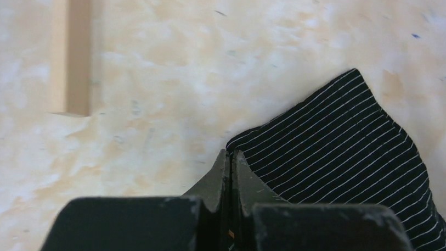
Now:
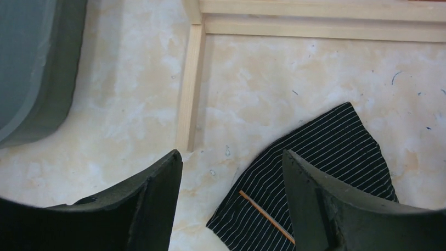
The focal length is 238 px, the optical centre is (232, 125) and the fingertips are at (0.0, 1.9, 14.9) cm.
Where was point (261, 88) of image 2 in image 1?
[174, 14]
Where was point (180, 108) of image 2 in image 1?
[52, 55]
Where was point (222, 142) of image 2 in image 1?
[127, 97]
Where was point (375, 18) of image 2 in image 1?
out of view
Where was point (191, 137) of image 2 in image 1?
[74, 94]
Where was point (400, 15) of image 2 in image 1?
out of view
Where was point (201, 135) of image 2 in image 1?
[99, 91]
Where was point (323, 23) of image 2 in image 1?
out of view
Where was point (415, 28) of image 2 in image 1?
out of view
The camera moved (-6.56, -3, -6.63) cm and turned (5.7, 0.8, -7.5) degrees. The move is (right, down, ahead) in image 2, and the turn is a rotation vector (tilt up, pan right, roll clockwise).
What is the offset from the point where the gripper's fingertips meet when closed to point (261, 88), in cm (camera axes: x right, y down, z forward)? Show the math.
Match in image 1: (174, 14)
Lens distortion: small
Corrected for the turn = (174, 14) rotated by (-5.7, -0.8, 7.5) degrees = (186, 35)
Disparity in x = 186 - 261 = -75 px
Pixels from centre = 186 - 232 = -46 px
Depth = (focal length * move right - pixels from centre * move ahead) / disparity = (238 * (-6.56) - (-46) * (-6.63)) / (-75) = (-1561.28 - 304.98) / (-75) = -1866.26 / (-75) = 24.9 cm
Right of the camera = (x - centre x) * depth / focal length = (261 - 232) * 24.9 / 238 = 3.0 cm
Down from the camera = (y - centre y) * depth / focal length = (88 - 125) * 24.9 / 238 = -3.9 cm
From the fingertips = (right, down, depth) - fingertips = (3.0, -3.9, 24.9) - (0.0, 1.9, 14.9) = (3.0, -5.8, 10.0) cm
If I closed now, would that point be between the fingertips? no
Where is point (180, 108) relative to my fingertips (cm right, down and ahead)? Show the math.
Match in image 1: (52, 55)
Lens distortion: small
Corrected for the turn = (52, 55) rotated by (-5.7, -0.8, 7.5) degrees = (61, 57)
Disparity in x = 61 - 180 = -119 px
Pixels from centre = 61 - 232 = -171 px
Depth = (focal length * move right - pixels from centre * move ahead) / disparity = (238 * (-6.56) - (-171) * (-6.63)) / (-119) = (-1561.28 - 1133.73) / (-119) = -2695.01 / (-119) = 22.6 cm
Right of the camera = (x - centre x) * depth / focal length = (180 - 232) * 22.6 / 238 = -4.9 cm
Down from the camera = (y - centre y) * depth / focal length = (108 - 125) * 22.6 / 238 = -1.6 cm
From the fingertips = (right, down, depth) - fingertips = (-4.9, -1.6, 22.6) - (0.0, 1.9, 14.9) = (-4.9, -3.5, 7.7) cm
If I closed now, would that point be between the fingertips? no
